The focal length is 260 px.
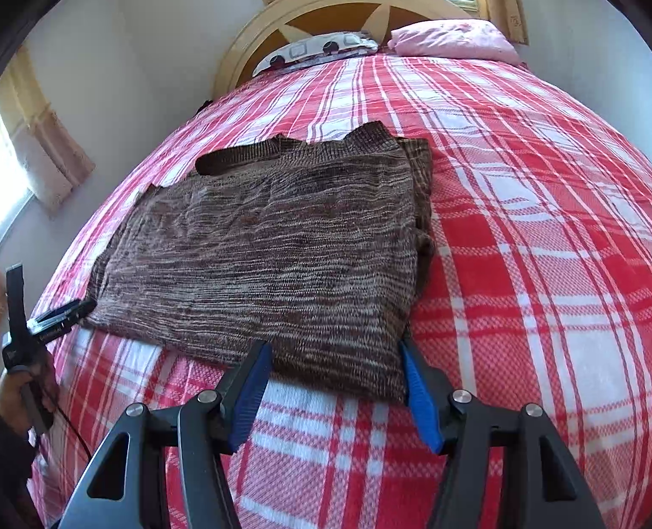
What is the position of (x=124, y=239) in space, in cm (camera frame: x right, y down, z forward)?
(-29.3, -4.0, 29.8)

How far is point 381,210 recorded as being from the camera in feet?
0.555

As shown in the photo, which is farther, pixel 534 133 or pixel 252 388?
pixel 534 133

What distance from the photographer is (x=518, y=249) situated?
133mm

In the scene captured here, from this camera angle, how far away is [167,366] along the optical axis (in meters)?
0.149

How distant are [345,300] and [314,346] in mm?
28

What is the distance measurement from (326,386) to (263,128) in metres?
0.440

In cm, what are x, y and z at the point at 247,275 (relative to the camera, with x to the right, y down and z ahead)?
(-5.3, 0.8, 17.4)

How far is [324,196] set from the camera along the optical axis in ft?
0.669

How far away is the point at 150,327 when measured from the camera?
0.171 m

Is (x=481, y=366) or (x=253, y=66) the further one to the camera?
(x=253, y=66)

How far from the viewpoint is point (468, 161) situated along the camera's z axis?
0.698 feet

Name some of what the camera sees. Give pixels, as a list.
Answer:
- wooden headboard [329, 10]

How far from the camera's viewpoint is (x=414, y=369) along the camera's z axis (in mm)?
87

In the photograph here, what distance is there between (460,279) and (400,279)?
0.121ft

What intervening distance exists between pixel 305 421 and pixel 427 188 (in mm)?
173

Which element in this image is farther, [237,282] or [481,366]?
[237,282]

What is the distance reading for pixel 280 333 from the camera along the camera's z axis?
0.134m
